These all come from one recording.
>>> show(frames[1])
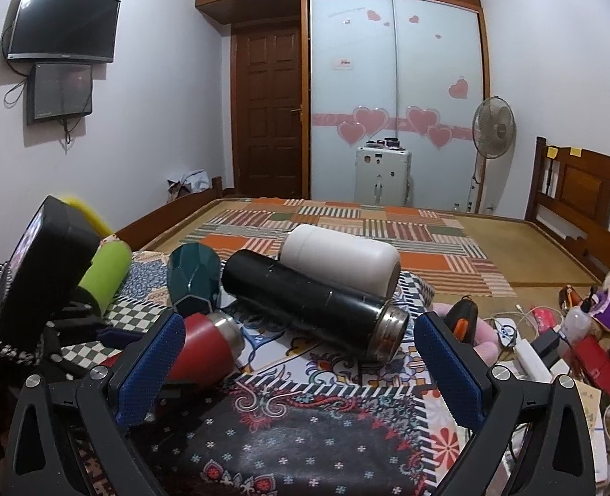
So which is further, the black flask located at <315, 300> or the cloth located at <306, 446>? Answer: The black flask
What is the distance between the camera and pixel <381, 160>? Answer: Around 170.8cm
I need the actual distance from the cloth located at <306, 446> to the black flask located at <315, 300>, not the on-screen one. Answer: Around 13.0cm
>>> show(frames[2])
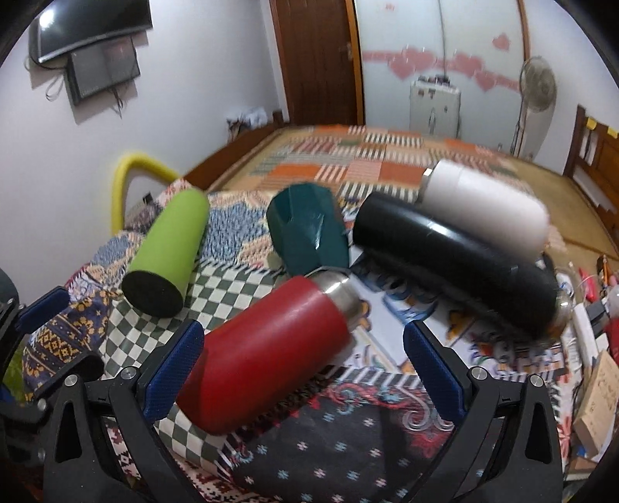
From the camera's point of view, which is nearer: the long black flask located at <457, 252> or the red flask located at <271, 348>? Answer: The red flask
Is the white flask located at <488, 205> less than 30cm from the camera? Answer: Yes
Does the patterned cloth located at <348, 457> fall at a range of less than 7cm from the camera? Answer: No
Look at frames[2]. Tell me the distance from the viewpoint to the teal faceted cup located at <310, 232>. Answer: Around 17.7cm
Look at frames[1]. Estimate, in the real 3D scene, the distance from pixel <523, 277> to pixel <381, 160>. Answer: Around 123.3cm
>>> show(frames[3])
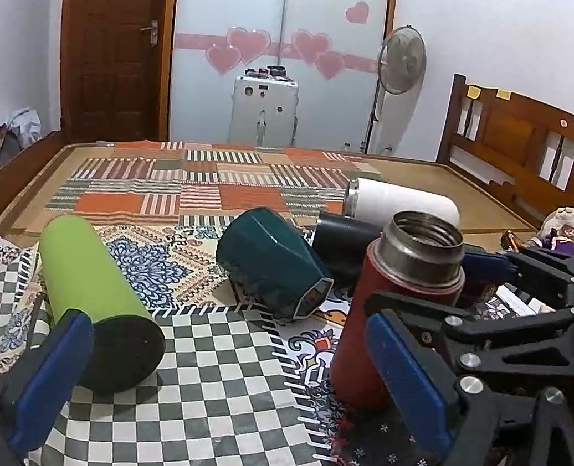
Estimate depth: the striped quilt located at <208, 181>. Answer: Around 100.9cm
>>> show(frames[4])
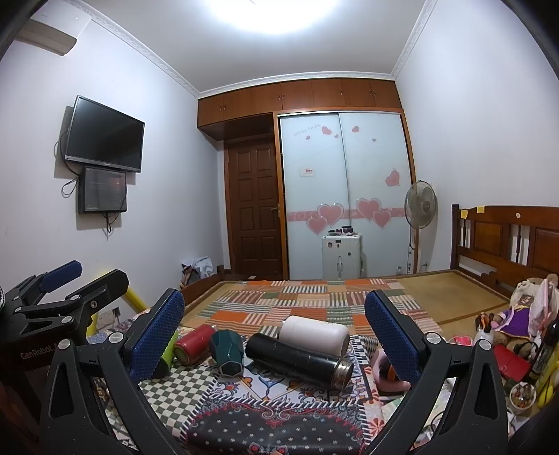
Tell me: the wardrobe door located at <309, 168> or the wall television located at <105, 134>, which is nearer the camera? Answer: The wall television
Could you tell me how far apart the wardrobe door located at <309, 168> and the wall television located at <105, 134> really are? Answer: Around 197.8cm
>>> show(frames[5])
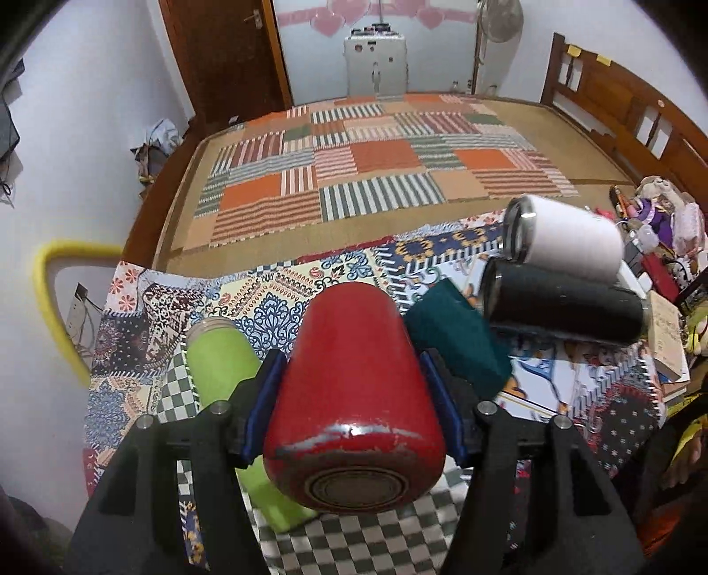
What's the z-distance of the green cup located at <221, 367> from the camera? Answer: Around 17.6cm
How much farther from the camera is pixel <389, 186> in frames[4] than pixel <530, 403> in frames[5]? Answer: 189.4cm
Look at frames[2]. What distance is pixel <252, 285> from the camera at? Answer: Around 22.7cm
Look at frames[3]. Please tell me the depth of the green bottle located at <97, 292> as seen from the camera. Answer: Around 18.3cm
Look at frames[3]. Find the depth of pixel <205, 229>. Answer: Around 40.6cm
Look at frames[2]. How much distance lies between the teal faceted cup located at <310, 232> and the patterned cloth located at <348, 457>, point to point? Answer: Around 15.9cm
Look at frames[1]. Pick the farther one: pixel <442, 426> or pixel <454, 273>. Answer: Pixel <454, 273>
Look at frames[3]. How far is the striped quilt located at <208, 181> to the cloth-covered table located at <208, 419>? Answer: Around 88.8cm
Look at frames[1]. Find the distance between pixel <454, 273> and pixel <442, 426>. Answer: Around 69.1cm
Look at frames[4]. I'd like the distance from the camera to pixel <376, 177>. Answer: Around 210.4cm
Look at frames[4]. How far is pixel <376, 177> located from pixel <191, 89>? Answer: Around 245.8cm
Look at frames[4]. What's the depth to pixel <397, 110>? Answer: Around 193.8cm
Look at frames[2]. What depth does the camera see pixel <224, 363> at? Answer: Around 10.8cm
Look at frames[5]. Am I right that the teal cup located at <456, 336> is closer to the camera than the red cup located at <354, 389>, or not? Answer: No
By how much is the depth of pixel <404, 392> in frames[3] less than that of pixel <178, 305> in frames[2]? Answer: 10.7cm
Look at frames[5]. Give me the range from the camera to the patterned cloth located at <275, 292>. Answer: Around 28.1cm
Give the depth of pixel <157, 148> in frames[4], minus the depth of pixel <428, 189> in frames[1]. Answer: -35.4cm
